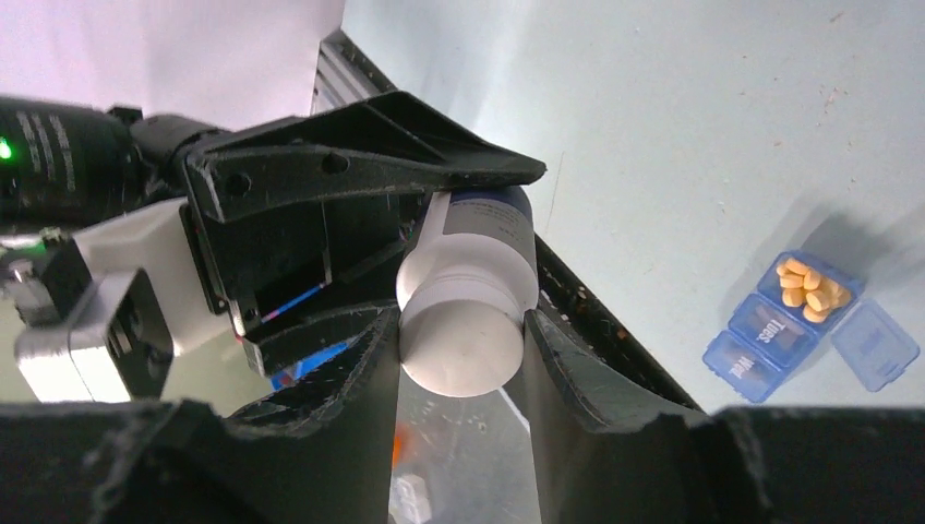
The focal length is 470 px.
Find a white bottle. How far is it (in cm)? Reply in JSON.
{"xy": [467, 288], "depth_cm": 13.6}
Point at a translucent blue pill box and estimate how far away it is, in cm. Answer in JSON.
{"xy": [769, 341], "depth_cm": 25.5}
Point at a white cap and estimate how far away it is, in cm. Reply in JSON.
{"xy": [460, 338], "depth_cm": 13.8}
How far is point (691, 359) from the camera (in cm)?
31.7
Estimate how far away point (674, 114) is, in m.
0.298
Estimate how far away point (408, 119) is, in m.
0.203
